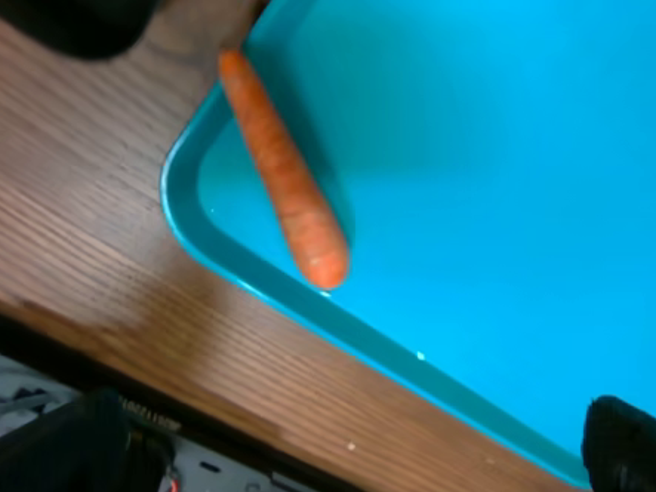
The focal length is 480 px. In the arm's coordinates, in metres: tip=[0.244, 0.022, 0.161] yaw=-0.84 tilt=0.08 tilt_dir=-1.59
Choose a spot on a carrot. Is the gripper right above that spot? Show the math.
Carrot: pixel (317, 245)
Spot straight below the gripper: (335, 148)
Error right in the picture ≈ -0.010 m
Error up in the picture ≈ -0.039 m
Picture right, in the arm's axes = (cos(yaw), sin(yaw)) = (cos(-0.84), sin(-0.84)) = (0.667, -0.745)
Picture up, in the arm's axes = (-sin(yaw), cos(yaw)) = (0.745, 0.667)
Move = error right · picture right + error up · picture up = -0.010 · (0.667, -0.745) + (-0.039) · (0.745, 0.667) = (-0.036, -0.019) m
New position = tip + move = (0.244, 0.022) + (-0.036, -0.019) = (0.208, 0.003) m
Distance to move = √((-0.036)² + (-0.019)²) = 0.041 m
Lined up (within 0.02 m)? 0.041 ≥ 0.02, so no
